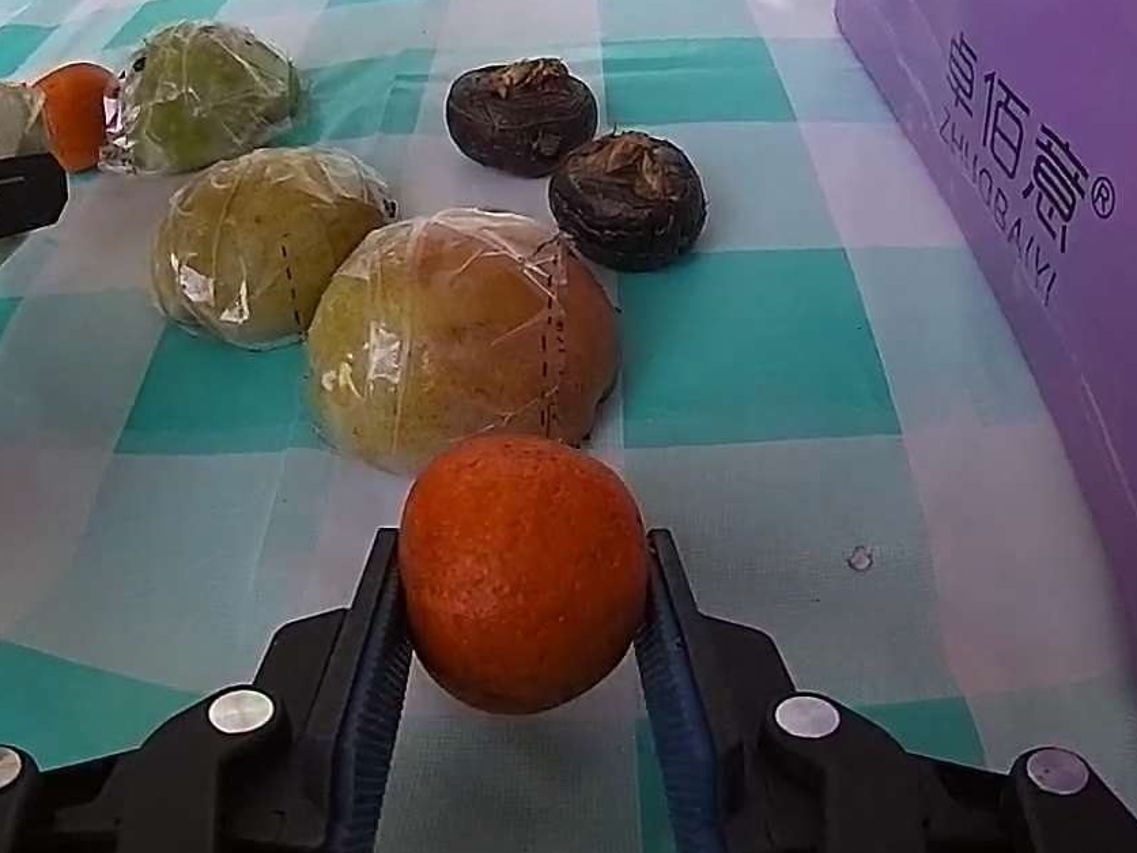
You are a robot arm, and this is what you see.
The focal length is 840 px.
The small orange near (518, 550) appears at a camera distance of 0.096 metres.
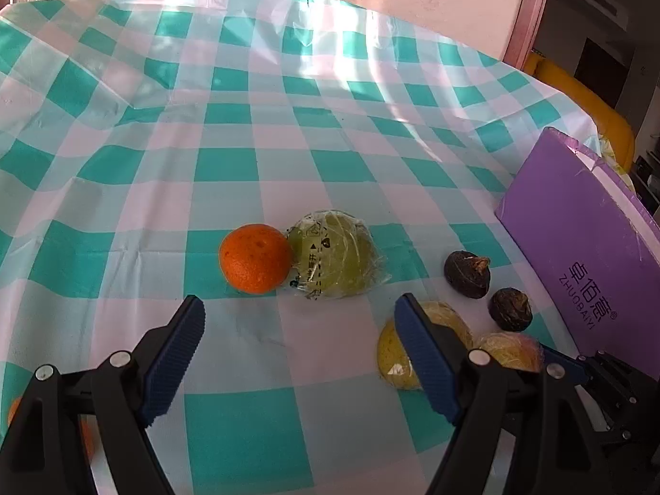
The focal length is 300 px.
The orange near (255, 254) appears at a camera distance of 0.156 metres.
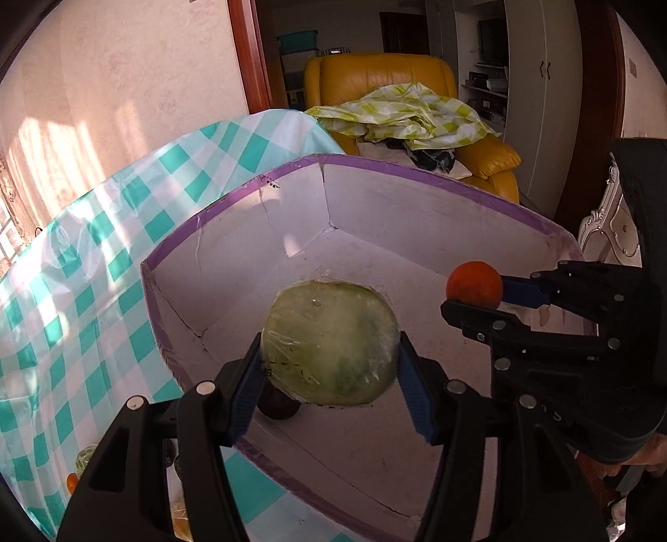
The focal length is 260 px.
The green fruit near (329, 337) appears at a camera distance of 0.105 metres.
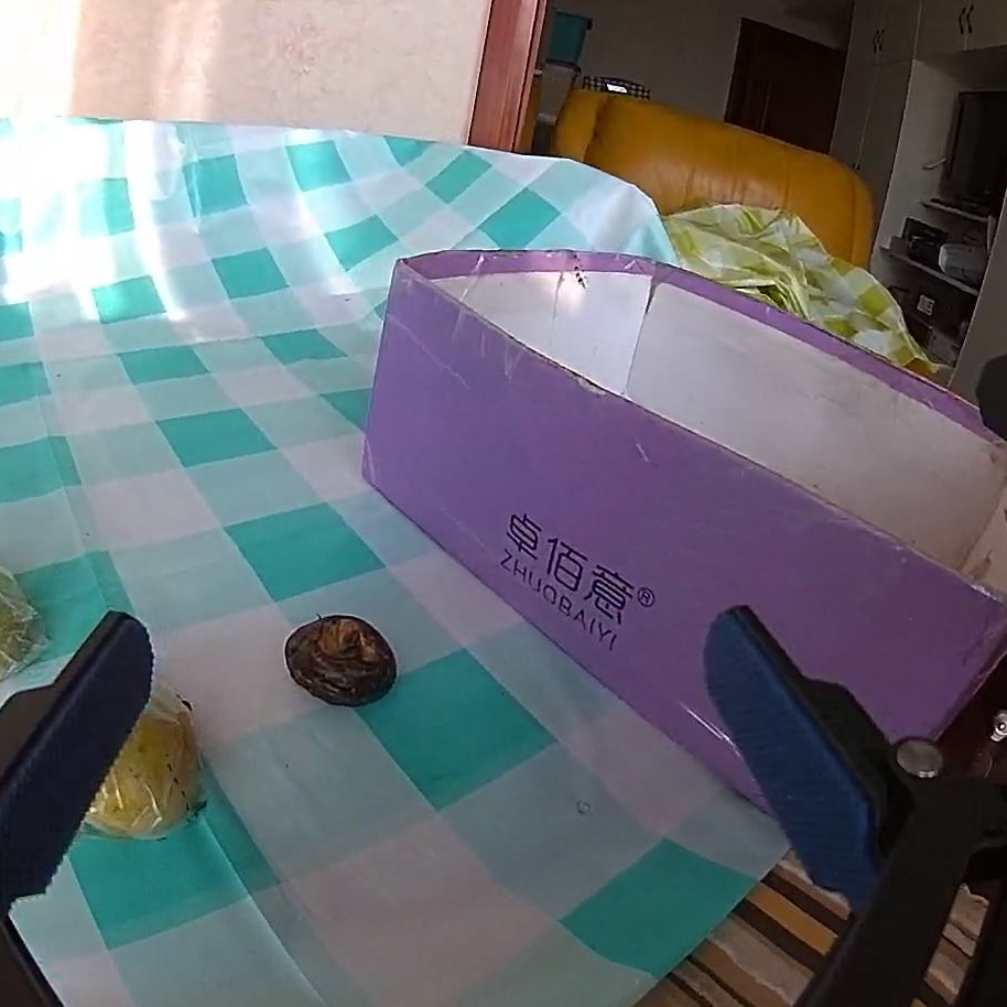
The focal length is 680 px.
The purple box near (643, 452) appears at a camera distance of 0.211 metres.
